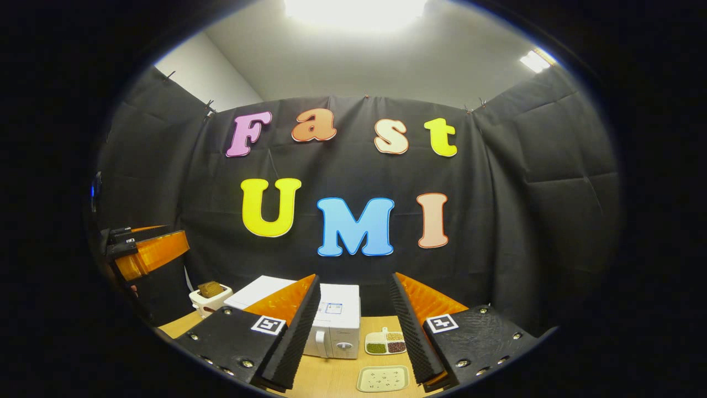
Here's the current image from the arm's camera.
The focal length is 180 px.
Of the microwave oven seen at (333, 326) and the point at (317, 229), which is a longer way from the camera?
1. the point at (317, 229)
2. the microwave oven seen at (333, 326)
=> 1
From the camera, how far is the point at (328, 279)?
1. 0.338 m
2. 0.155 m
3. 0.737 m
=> 3
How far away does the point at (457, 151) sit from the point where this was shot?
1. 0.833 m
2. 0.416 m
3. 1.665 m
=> 1
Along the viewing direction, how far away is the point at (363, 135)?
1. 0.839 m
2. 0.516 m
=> 1
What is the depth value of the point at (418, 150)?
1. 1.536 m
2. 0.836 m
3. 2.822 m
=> 2
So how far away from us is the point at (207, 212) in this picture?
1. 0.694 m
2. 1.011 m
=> 1
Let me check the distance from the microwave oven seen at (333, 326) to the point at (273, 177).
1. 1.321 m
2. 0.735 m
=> 2
